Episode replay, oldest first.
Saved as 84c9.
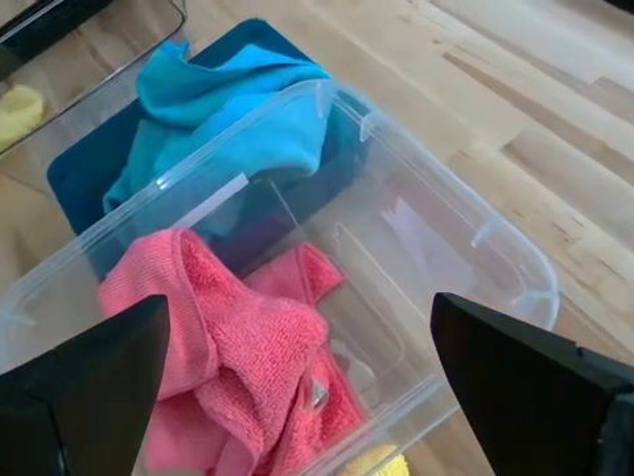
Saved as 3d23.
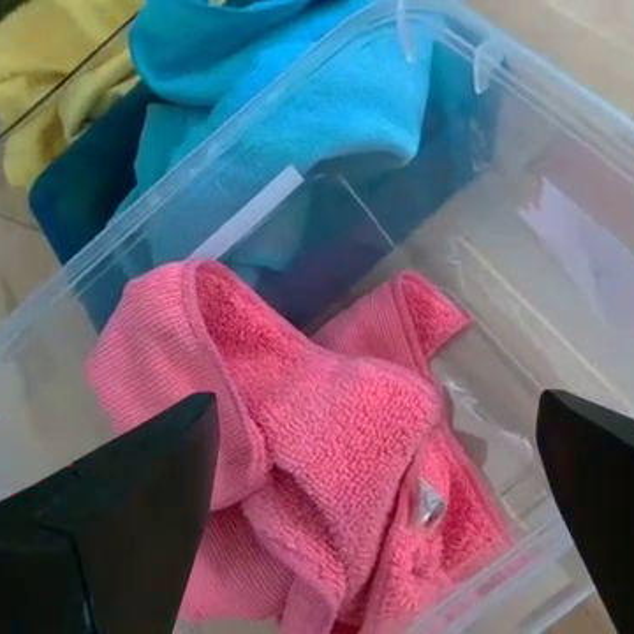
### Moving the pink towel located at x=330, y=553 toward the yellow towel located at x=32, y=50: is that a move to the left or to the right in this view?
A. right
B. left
B. left

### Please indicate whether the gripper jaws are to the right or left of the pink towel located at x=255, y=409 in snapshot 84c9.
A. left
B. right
B. right

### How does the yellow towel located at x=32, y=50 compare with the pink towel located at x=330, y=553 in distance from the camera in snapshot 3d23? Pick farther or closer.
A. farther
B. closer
A. farther

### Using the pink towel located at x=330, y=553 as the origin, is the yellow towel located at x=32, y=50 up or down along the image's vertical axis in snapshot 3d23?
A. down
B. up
B. up

